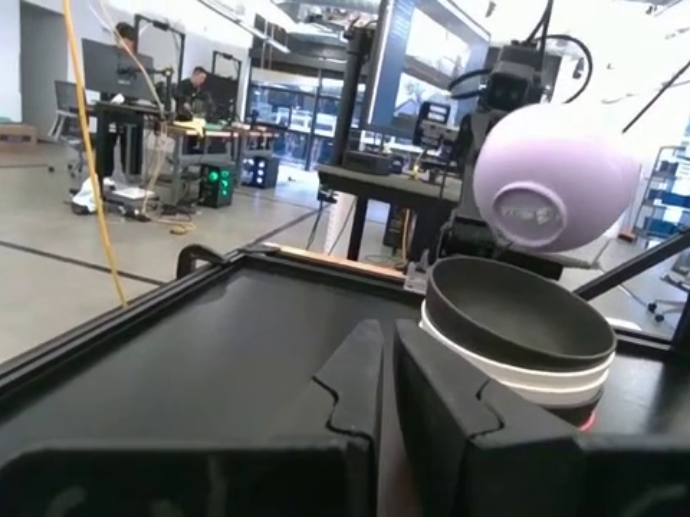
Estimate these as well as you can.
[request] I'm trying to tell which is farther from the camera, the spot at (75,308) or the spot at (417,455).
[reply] The spot at (75,308).
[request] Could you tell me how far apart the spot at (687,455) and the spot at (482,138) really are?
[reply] 0.5 m.
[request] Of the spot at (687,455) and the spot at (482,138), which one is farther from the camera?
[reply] The spot at (482,138).
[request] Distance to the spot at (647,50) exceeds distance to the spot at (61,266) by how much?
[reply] 1.6 m.
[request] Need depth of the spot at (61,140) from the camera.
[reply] 5.9 m.
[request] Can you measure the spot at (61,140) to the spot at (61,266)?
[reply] 3.8 m.
